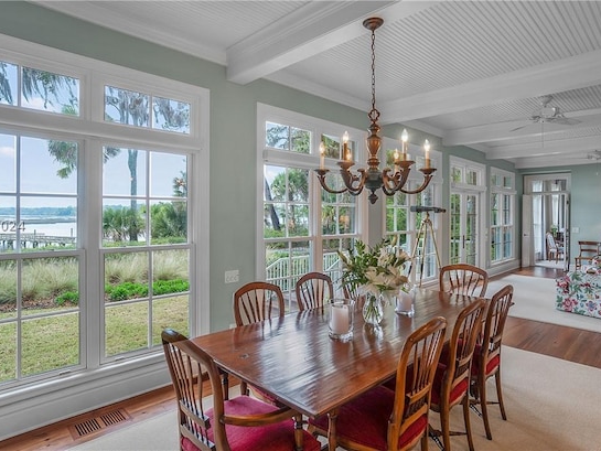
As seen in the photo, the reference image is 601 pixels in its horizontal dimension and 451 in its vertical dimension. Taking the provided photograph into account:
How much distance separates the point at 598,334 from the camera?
4777 mm

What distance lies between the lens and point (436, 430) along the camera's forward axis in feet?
7.63

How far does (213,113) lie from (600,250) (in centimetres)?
1043

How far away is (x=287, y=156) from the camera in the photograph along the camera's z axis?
13.2 feet

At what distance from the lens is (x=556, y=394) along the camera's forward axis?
3.13 meters

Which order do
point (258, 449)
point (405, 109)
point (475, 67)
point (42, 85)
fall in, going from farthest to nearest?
point (405, 109) > point (475, 67) > point (42, 85) > point (258, 449)

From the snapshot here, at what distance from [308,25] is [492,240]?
8.17 metres

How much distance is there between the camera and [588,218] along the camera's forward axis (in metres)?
9.79

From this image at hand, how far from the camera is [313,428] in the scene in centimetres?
196

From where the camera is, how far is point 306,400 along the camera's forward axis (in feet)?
4.70

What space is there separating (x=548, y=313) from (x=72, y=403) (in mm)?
6338

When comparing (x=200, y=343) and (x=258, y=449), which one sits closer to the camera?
(x=258, y=449)

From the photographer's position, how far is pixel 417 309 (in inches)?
114

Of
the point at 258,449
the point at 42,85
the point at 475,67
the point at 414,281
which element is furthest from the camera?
the point at 414,281

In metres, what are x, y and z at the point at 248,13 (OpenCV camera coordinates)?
(-0.40, -1.62, 2.73)

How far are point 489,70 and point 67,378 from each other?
15.9 ft

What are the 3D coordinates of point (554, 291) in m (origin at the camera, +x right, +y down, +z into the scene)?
(4.99, 1.31, 7.25)

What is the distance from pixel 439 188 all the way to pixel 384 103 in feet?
8.08

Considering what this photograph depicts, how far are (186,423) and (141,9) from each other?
281 centimetres

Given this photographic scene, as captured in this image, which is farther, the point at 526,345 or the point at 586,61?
the point at 526,345

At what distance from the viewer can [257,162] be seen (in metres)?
3.74

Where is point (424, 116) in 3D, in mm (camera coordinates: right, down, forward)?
(1618, -1436, 4777)

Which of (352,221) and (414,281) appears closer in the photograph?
(352,221)
